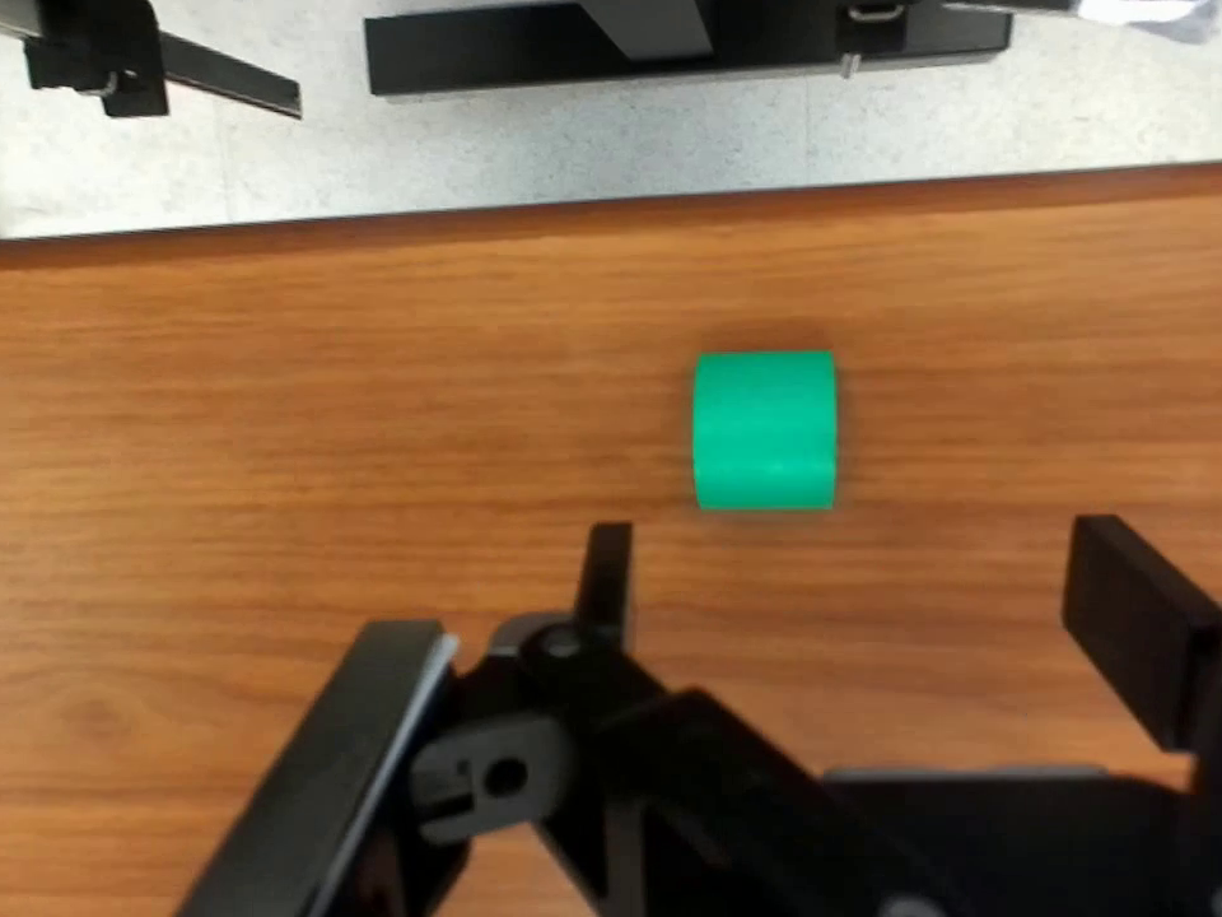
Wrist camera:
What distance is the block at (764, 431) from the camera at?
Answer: Roughly 0.191m
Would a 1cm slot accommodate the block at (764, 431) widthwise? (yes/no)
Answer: No
